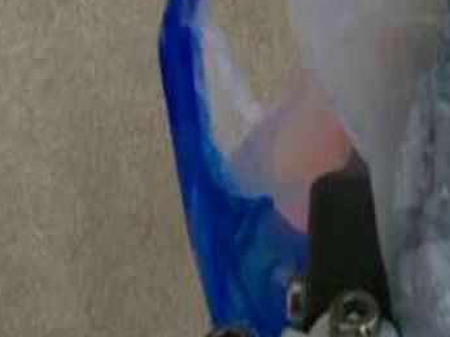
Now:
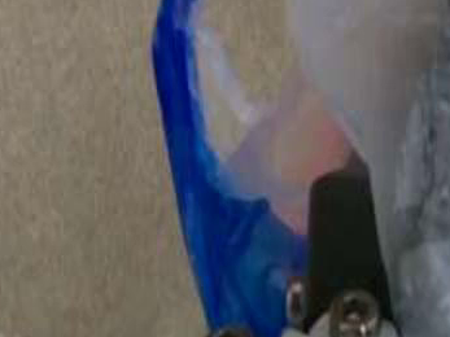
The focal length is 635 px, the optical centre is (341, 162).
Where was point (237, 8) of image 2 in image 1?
[224, 6]
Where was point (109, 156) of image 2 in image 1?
[92, 168]
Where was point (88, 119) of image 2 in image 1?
[69, 131]
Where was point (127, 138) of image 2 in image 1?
[111, 148]
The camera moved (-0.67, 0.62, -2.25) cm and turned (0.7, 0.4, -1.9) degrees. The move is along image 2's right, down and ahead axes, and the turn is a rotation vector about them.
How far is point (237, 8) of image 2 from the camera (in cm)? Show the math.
In image 1: (224, 6)
Lens distortion: small, but non-square pixels can throw off triangulation
Depth by eye ≈ 49.7 cm
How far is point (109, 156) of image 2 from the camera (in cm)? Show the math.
In image 1: (92, 168)
Lens distortion: small
Corrected for the turn = (92, 168) rotated by (-0.7, -0.4, 1.9) degrees = (87, 167)
Parallax in x = 87 - 109 = -22 px
Pixels from centre = 87 - 341 = -254 px
Depth = (focal length · move right - pixels from centre · move ahead) / parallax = (635 · (-0.67) - (-254) · (-2.25)) / (-22) = (-425.45 - 571.5) / (-22) = -996.95 / (-22) = 45.3 cm
